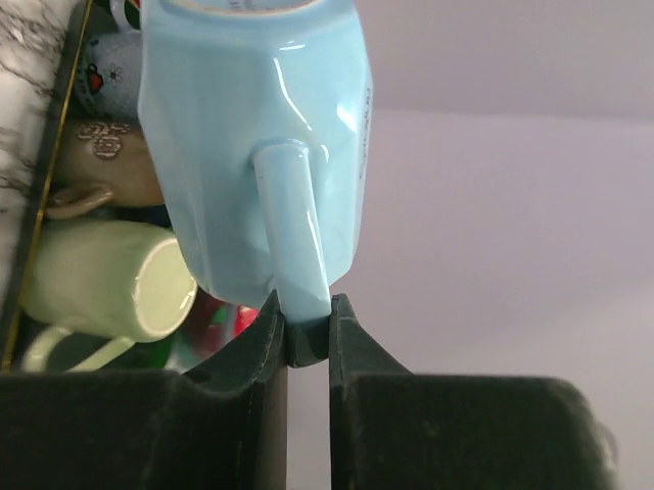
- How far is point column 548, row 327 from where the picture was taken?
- 0.786 m
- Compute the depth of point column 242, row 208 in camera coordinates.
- 0.124 m
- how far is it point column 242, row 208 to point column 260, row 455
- 0.073 m
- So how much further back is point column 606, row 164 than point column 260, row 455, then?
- 0.727 m
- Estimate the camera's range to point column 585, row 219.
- 0.799 m
